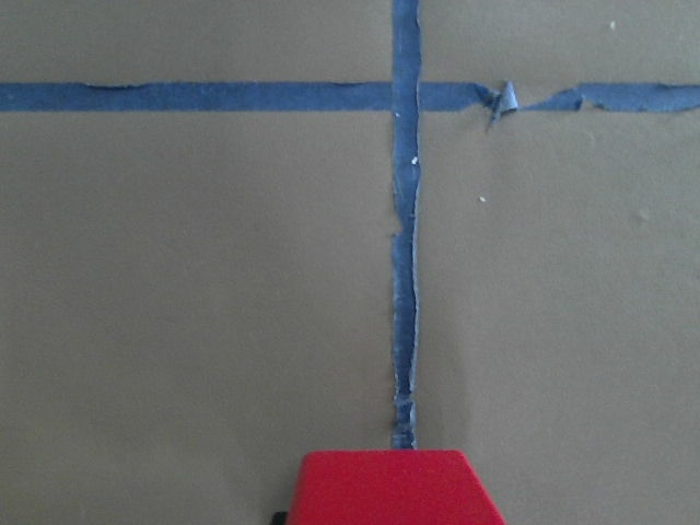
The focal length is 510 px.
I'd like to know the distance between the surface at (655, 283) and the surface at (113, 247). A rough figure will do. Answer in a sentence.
The distance separating the surface at (655, 283) and the surface at (113, 247) is roughly 7 inches.
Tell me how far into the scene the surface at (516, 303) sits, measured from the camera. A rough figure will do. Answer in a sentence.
In this image, the depth of the surface at (516, 303) is roughly 7 inches.
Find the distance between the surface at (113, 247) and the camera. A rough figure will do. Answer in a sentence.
In camera coordinates, the surface at (113, 247) has a depth of 7 inches.
